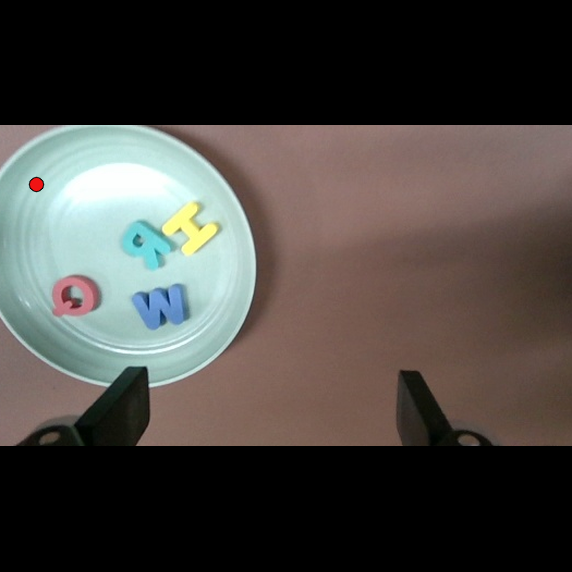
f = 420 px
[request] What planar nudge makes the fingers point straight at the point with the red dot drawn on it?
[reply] 18.1 cm left, 8.4 cm up
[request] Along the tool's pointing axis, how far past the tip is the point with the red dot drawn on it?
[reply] 14.6 cm
